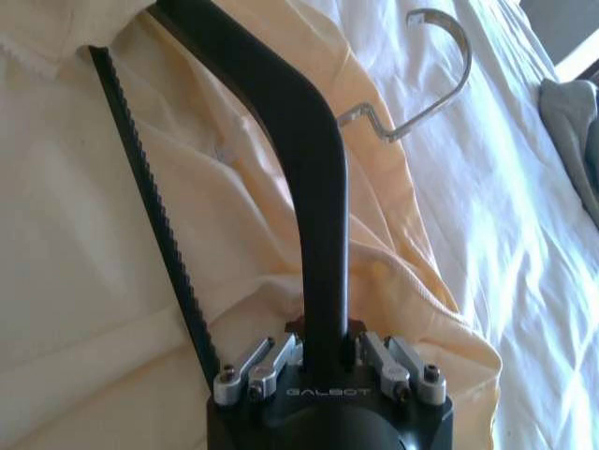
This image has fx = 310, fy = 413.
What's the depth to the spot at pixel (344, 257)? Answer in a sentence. Measured from the camera, the spot at pixel (344, 257) is 17.1 cm away.
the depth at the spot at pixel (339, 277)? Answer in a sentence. The distance from the camera to the spot at pixel (339, 277) is 16.9 cm.
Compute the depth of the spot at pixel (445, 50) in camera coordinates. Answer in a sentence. Along the camera's viewing axis, the spot at pixel (445, 50) is 51.6 cm out.
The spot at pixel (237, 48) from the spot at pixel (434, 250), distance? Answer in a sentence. Measured in 3D, the distance from the spot at pixel (237, 48) to the spot at pixel (434, 250) is 24.8 cm.
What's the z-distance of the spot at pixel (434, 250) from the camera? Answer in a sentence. The spot at pixel (434, 250) lies at roughly 32.0 cm from the camera.
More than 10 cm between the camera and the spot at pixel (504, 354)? Yes.
